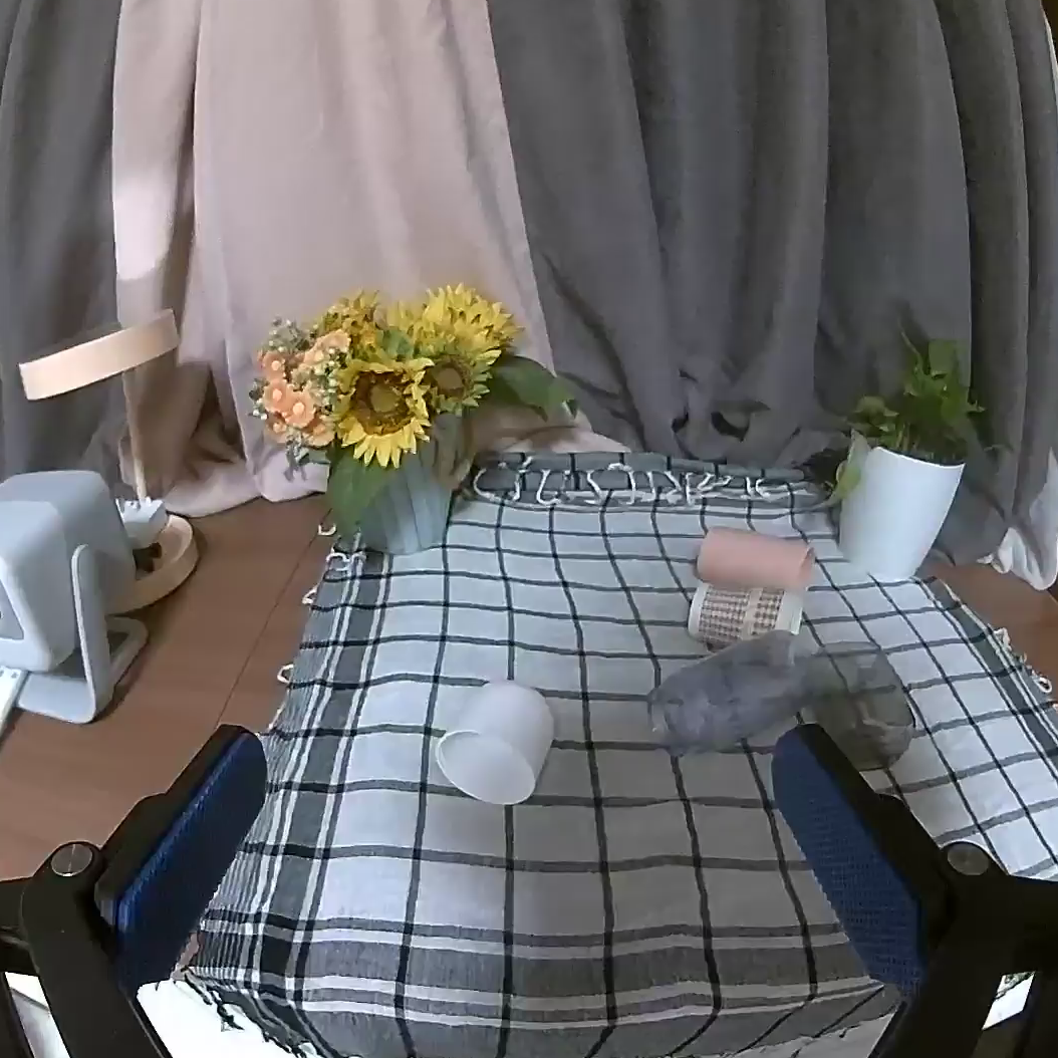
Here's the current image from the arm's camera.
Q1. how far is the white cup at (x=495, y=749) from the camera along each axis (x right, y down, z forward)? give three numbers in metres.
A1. -0.014, 0.120, 0.367

